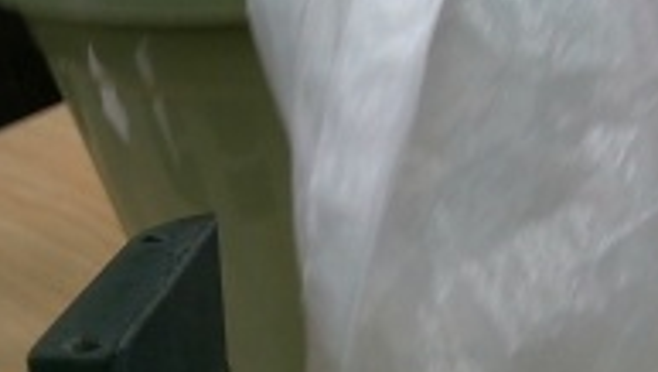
Guess how far pixel <28, 97> is from the lens. (Unit: inches) Roughly is fine.
The depth is 52 in.
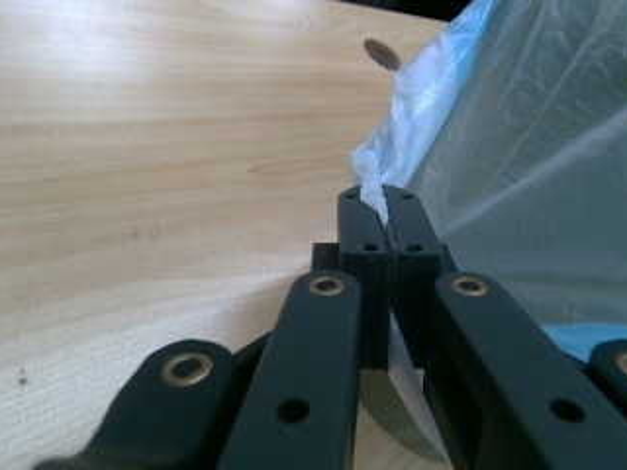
Guess how far the bag at <371, 196> is from the lens. (Unit: inches) Roughly is fine.
The depth is 5 in.
